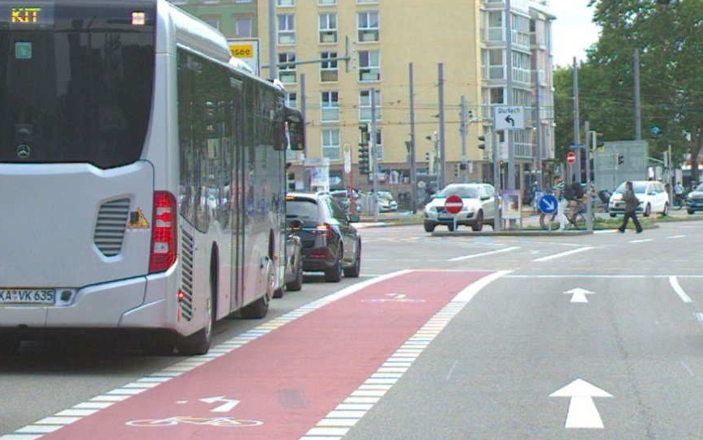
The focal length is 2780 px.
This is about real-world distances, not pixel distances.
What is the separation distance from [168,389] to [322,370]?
8.48ft

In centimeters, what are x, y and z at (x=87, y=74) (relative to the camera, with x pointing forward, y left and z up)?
(2317, 219, 120)

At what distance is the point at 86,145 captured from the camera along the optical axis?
76.0ft

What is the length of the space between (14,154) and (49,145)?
0.31m

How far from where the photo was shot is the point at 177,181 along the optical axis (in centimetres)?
2314

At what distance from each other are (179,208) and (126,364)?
221cm

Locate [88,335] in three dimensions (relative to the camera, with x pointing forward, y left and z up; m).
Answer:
(24.58, 2.31, -1.01)

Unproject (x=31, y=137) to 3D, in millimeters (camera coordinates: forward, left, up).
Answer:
(23205, 2651, 682)

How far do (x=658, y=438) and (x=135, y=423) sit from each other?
3523 millimetres

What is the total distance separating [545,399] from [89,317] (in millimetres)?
4519

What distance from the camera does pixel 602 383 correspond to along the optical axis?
22358 mm

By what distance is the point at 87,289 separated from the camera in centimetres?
2324

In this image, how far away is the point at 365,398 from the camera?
67.8 feet

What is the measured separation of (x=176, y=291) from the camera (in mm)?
23152

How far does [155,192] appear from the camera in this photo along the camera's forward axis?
23133 mm

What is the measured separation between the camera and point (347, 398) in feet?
67.8

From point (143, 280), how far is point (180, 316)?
42 cm

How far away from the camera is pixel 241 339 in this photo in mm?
28742
